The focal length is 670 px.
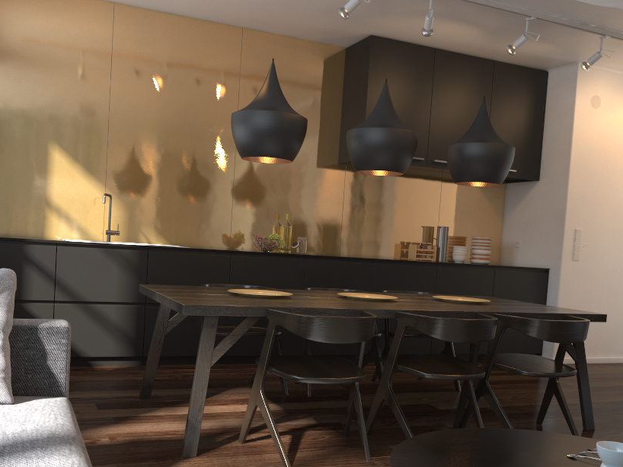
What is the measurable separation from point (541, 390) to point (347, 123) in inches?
111

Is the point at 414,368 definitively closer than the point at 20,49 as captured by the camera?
Yes

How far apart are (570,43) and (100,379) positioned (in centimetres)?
461

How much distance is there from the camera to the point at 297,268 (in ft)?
17.6

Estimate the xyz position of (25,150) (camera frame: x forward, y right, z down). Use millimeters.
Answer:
(5182, -2197, -633)

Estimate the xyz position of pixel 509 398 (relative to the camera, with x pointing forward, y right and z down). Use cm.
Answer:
(462, 137, 114)

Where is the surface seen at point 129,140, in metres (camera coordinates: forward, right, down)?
(5.50, -1.48, -0.75)

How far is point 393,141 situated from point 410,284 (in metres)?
2.29

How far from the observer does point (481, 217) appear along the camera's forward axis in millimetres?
6964

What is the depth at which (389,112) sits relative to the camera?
388 centimetres

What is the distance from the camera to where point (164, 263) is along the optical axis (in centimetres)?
493

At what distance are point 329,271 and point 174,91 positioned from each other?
6.45ft

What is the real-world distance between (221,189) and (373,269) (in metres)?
1.48

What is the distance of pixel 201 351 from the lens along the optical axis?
2.99 metres

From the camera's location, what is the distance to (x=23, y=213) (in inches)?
204

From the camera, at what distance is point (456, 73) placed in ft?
20.4

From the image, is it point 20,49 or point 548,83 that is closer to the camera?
point 20,49

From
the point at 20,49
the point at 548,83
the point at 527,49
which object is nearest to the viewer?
the point at 20,49

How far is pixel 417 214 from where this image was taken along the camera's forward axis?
6.65 m

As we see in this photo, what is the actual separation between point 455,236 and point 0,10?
4478 mm

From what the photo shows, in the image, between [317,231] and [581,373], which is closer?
[581,373]

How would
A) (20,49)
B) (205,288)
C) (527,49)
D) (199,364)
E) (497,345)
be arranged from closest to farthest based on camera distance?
(199,364)
(497,345)
(205,288)
(20,49)
(527,49)

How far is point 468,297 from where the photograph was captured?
468 cm
